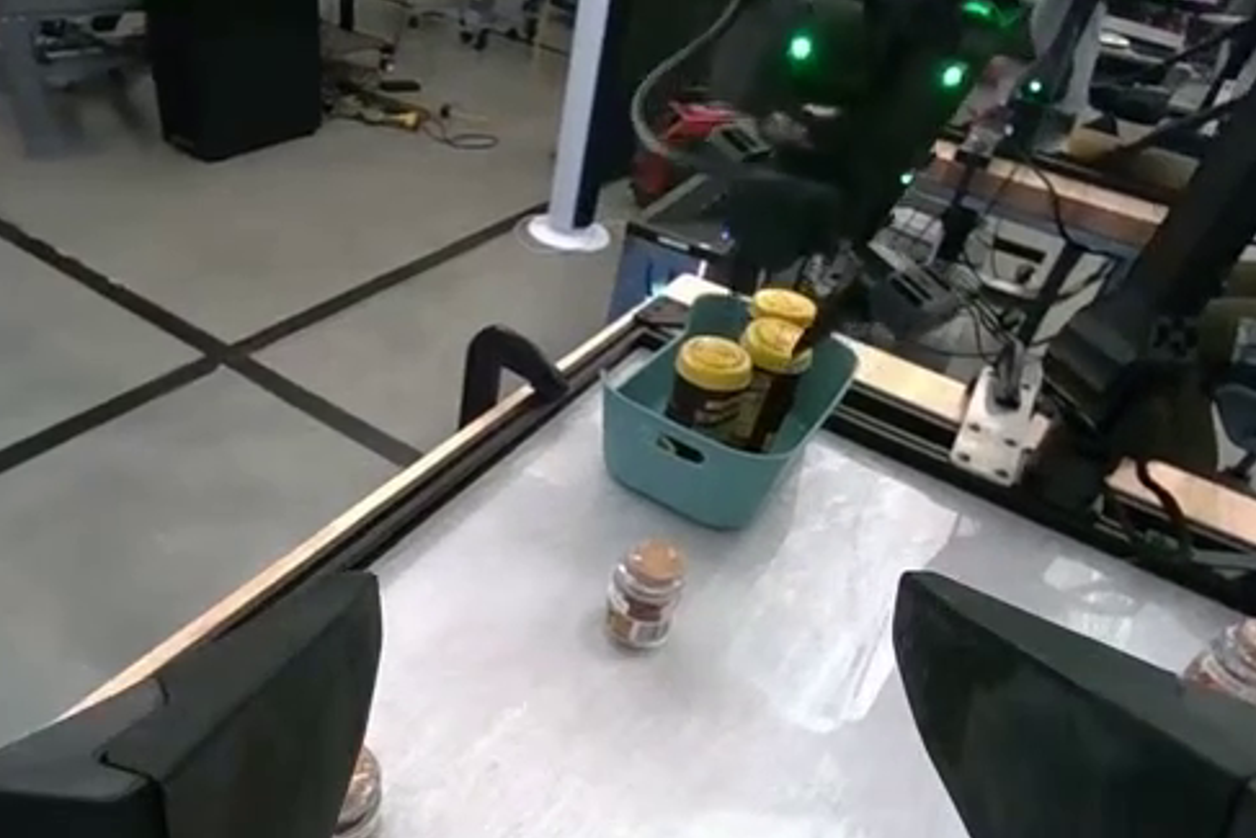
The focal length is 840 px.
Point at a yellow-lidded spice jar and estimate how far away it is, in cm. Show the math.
Location: (710, 367)
Opposite edges: (693, 427), (723, 339)
Size in pixels = sqrt((723 - 693)^2 + (427 - 339)^2) = 93 px
Real size ≈ 6.2 cm
Distance = focal length * real size / size in pixels = 840 * 6.2 / 93 = 56.0 cm
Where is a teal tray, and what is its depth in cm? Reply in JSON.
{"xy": [671, 462], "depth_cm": 56.2}
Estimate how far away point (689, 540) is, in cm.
57.9
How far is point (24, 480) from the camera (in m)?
1.718
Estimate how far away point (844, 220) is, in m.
0.453
